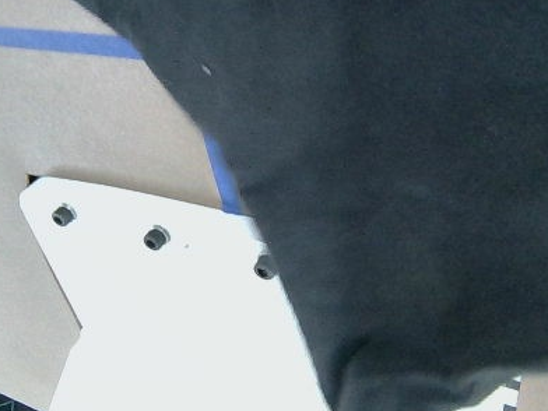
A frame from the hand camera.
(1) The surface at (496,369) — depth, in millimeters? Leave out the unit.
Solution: 266
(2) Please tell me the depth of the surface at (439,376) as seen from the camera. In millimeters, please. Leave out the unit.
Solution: 274
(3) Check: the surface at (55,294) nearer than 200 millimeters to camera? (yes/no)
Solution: no
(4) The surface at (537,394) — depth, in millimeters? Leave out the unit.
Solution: 278
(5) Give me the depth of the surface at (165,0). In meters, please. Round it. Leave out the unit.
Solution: 0.22
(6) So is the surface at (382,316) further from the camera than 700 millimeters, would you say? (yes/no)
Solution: no
